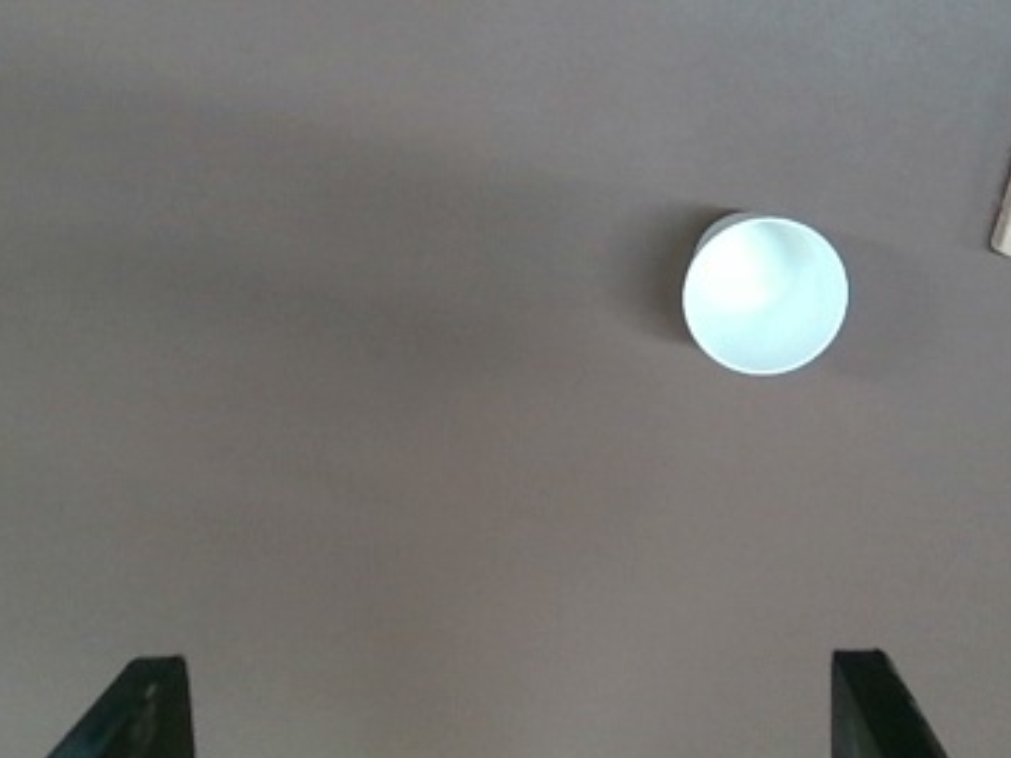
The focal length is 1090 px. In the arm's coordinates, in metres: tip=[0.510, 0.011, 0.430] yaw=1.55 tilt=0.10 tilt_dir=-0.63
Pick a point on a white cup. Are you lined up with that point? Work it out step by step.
White cup: at (765, 290)
Going straight down, the gripper lands at: (599, 225)
Gap right in the image ≈ 0.089 m
Gap up in the image ≈ -0.035 m
Image right, in the arm's axes = (cos(yaw), sin(yaw)) = (cos(1.55), sin(1.55)) = (0.021, 1.000)
Image up, in the arm's axes = (-sin(yaw), cos(yaw)) = (-1.000, 0.021)
Move = gap right * image right + gap up * image up = 0.089 * (0.021, 1.000) + (-0.035) * (-1.000, 0.021) = (0.037, 0.088) m
Goal = tip + move = (0.510, 0.011) + (0.037, 0.088) = (0.547, 0.099) m
Length of the move = sqrt(0.037^2 + 0.088^2) = 0.095 m
Lined up (within 0.02 m)? 0.095 >= 0.02, so no
